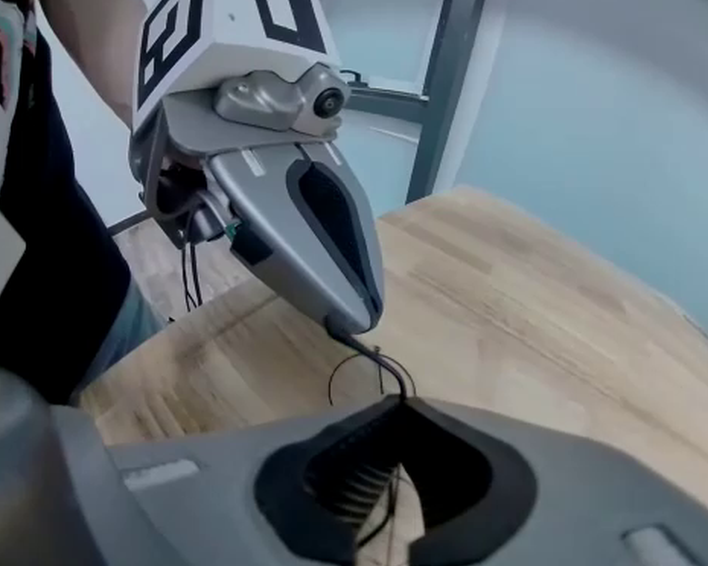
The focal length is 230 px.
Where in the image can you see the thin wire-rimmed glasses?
(361, 376)

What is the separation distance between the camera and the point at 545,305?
20.5cm

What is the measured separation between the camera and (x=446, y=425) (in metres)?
0.075

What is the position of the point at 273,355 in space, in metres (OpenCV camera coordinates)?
(-0.057, 0.050, 0.157)

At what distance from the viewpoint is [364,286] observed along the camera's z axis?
12.3 cm

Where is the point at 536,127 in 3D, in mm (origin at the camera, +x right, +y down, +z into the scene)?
(600, -551, 545)

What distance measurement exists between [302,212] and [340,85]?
7.4cm

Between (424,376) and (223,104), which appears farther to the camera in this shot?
(424,376)

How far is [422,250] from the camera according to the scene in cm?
26.5

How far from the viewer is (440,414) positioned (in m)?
0.085

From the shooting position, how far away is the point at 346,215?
140 millimetres

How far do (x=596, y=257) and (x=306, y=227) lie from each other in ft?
1.825

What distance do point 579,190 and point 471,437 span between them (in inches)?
37.44

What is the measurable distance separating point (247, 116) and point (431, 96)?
0.873 meters

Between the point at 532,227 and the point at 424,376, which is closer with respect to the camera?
the point at 424,376

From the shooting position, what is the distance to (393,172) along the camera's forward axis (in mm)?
1002

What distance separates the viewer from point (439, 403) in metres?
0.095

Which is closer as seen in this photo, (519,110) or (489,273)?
(489,273)
